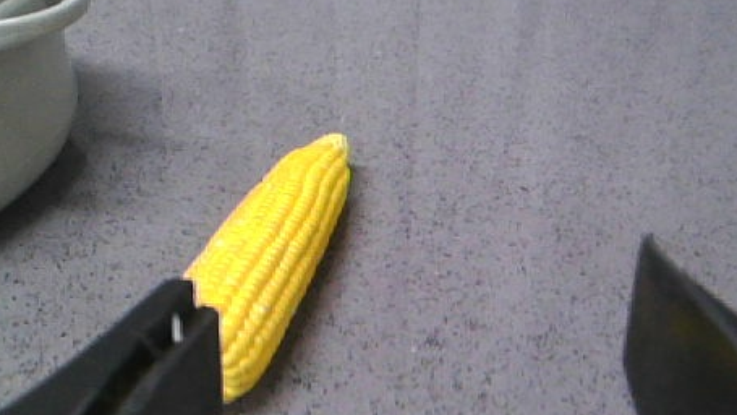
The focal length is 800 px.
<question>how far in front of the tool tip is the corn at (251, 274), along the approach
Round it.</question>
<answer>19 cm</answer>
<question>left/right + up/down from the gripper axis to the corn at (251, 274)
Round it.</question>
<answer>Left 7 cm, down 11 cm</answer>
